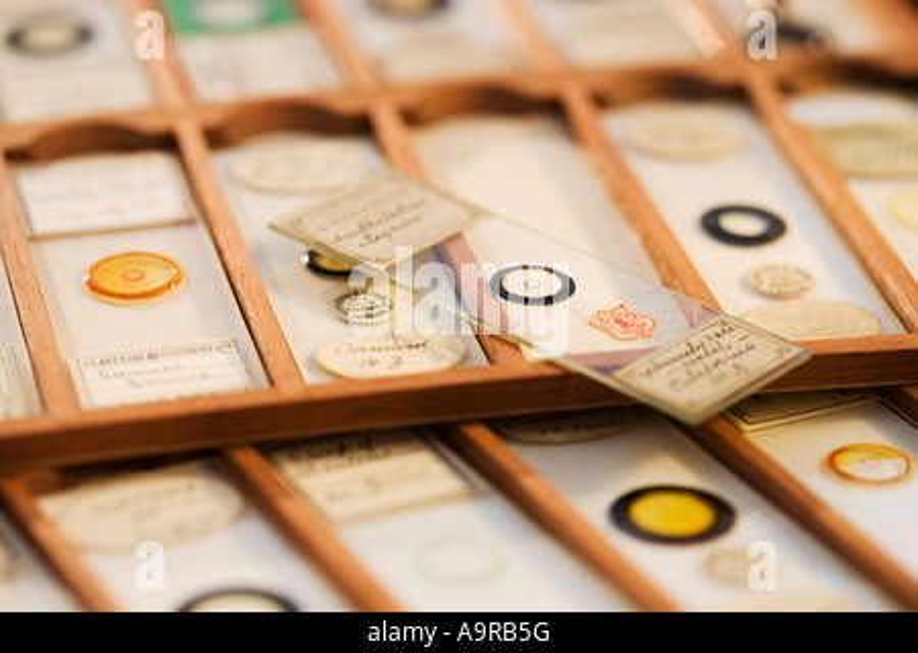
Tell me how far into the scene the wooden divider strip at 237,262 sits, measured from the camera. 29.8 cm, roughly.
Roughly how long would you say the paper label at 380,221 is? My estimate is 2.9 cm.
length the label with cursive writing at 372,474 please Approximately 2.6 cm.
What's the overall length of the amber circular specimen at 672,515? close to 1.5 cm
